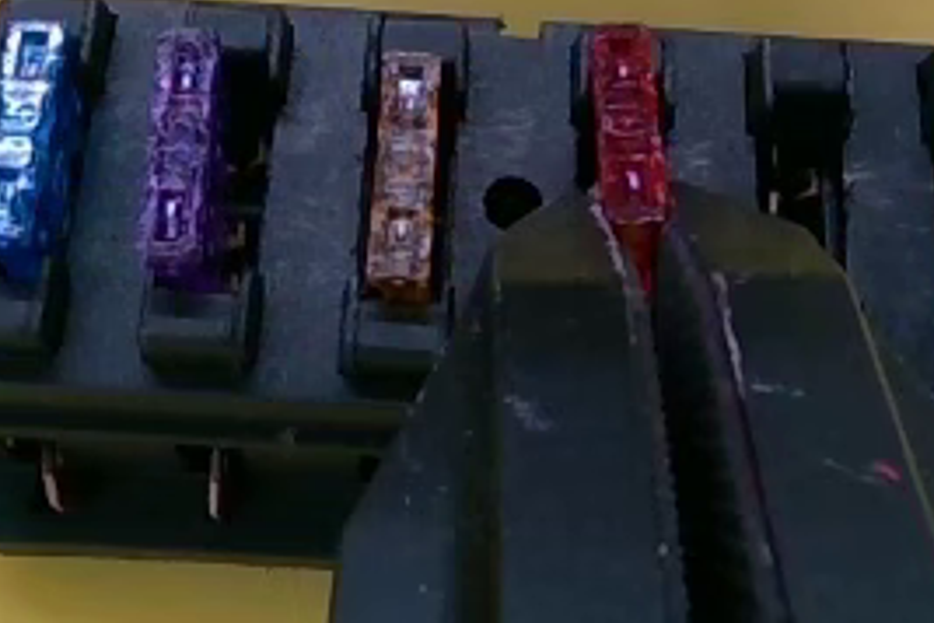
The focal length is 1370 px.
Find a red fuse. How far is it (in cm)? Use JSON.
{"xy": [624, 54], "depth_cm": 11.1}
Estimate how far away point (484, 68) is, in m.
0.12
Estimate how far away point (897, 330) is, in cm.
10.9
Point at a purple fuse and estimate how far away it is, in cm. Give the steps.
Position in the image: (187, 54)
Opposite edges: (183, 29), (183, 288)
Size in the image = 288 − 29 = 259 px
True size ≈ 2.1 cm
Distance = focal length × true size / size in the image = 1370 × 2.1 / 259 = 11.1 cm
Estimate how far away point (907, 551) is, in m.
0.06
